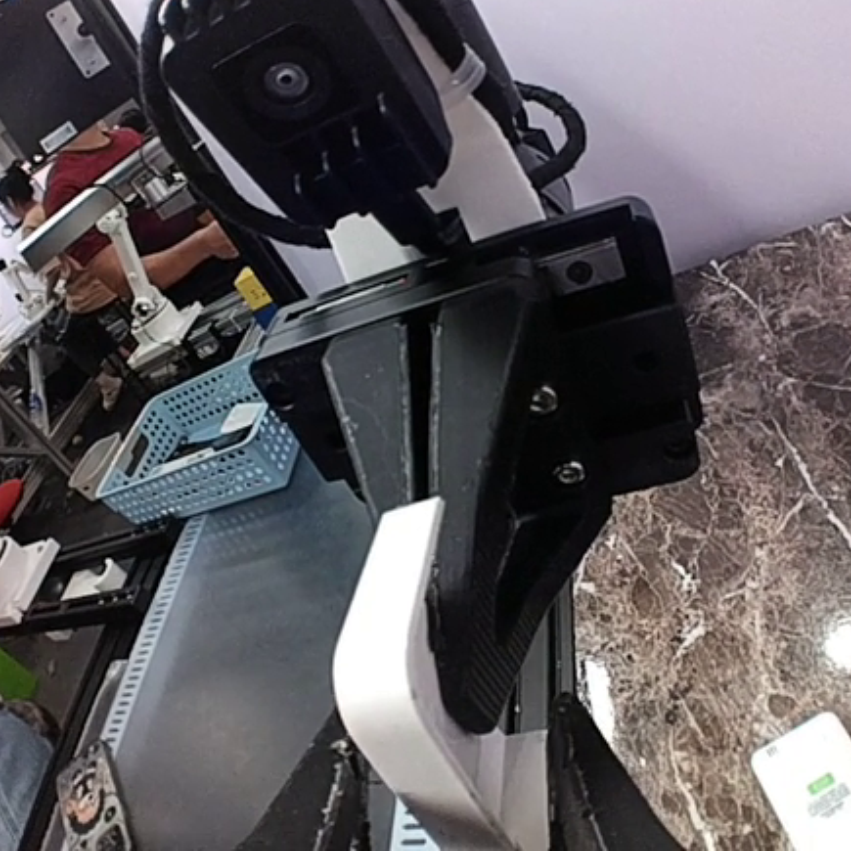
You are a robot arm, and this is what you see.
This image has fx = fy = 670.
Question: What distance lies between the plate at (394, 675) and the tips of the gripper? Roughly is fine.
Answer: 3 centimeters

